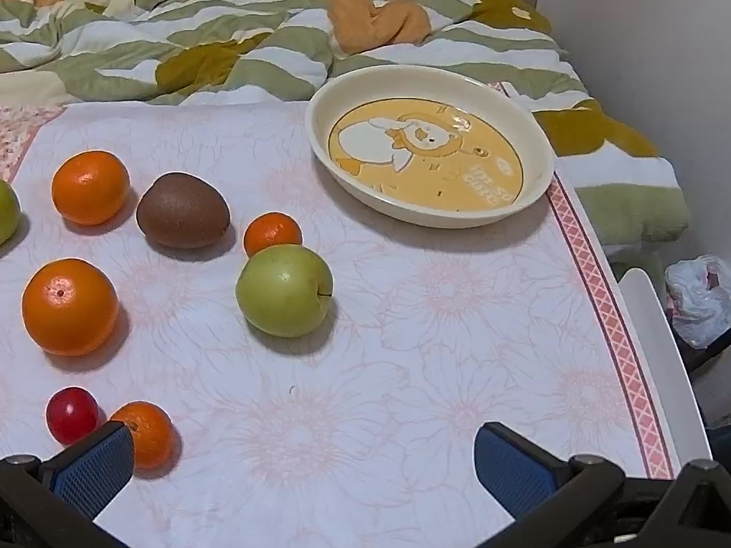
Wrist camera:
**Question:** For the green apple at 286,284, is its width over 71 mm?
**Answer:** no

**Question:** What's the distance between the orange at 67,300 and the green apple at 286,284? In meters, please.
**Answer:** 0.124 m

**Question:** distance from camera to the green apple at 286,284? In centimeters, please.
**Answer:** 29.2 cm

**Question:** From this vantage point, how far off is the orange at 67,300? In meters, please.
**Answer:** 0.282 m

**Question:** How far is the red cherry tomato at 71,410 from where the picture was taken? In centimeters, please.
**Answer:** 26.2 cm

